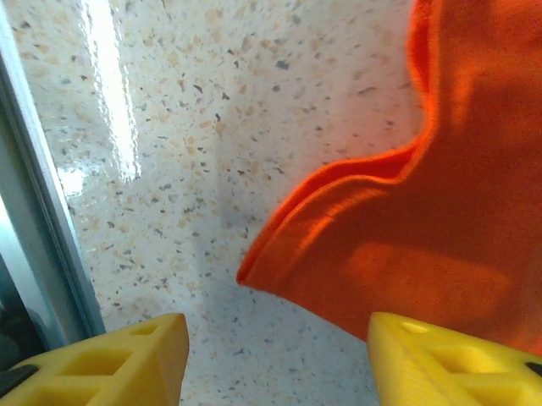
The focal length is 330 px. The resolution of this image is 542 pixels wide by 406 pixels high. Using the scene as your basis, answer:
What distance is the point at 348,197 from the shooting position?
0.121 metres

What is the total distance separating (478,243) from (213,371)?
13.6 cm

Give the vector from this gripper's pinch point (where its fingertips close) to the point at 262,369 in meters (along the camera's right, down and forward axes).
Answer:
(-0.006, 0.047, 0.073)

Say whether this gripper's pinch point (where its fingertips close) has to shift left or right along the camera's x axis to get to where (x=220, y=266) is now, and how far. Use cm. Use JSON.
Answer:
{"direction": "left", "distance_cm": 2.3}

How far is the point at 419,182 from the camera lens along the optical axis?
12.1cm

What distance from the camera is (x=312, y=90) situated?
0.109m

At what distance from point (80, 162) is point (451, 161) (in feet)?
0.427

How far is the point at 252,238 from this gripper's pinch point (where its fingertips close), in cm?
4.6

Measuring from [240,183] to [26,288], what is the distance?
0.100 metres

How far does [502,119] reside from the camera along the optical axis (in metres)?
0.112

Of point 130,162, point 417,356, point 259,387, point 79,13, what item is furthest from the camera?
point 259,387

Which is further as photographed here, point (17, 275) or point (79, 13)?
point (17, 275)

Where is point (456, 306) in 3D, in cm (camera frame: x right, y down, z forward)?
(8.5, 4.6, 15.1)

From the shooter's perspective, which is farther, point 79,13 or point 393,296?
point 393,296

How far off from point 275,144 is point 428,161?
0.055 metres

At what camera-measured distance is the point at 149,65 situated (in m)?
0.101

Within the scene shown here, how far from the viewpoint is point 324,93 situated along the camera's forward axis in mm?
110

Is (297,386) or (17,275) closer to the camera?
(17,275)

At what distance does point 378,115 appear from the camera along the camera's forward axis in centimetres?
11.5

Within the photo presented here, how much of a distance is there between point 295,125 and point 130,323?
111mm

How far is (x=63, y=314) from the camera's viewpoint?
14.6 centimetres

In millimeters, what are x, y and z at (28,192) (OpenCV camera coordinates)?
(-90, -5, 122)

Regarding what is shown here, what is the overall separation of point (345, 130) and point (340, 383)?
136mm

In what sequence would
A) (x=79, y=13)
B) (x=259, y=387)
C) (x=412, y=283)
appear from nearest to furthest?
1. (x=79, y=13)
2. (x=412, y=283)
3. (x=259, y=387)

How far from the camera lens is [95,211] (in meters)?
0.121

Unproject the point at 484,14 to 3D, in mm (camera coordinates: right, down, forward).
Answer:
(64, -58, 99)

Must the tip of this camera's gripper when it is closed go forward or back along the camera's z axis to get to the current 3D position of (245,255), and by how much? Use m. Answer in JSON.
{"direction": "forward", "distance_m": 0.042}
